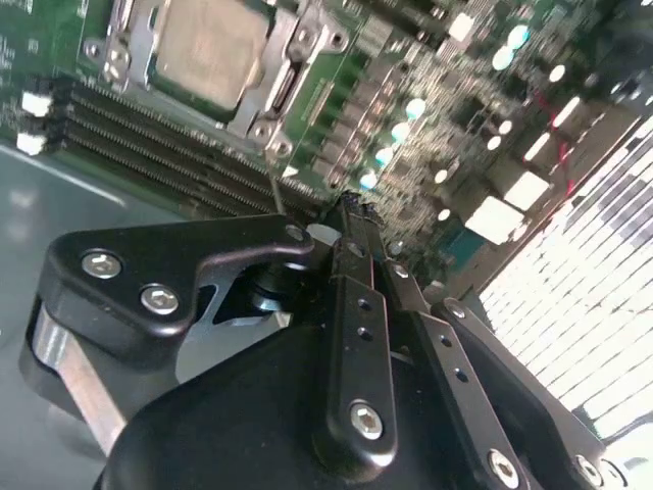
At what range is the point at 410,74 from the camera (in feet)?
0.599

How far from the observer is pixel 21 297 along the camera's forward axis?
0.267 meters

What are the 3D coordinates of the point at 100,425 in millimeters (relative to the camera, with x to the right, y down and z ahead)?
(-36, 29, 64)

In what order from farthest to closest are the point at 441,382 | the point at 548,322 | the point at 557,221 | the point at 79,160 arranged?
the point at 79,160, the point at 557,221, the point at 548,322, the point at 441,382

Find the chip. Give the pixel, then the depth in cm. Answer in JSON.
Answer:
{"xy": [209, 46], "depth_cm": 17.1}

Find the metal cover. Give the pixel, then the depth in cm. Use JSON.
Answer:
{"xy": [297, 71], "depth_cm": 18.3}

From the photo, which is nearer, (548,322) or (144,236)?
(144,236)

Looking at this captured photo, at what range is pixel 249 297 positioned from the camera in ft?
0.351

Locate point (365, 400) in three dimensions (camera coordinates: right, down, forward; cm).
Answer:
(0.7, 2.5, 6.5)

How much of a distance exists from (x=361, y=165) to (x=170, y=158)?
3.82 inches

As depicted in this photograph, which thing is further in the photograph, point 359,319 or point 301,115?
point 301,115

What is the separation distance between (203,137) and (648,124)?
191mm

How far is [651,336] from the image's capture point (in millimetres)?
122

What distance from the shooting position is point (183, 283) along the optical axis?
0.247ft

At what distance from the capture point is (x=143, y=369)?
0.068 m

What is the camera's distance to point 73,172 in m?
0.209

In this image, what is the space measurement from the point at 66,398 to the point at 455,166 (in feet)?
0.601

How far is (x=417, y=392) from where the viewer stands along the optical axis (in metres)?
0.082

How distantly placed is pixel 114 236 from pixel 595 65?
0.668 ft
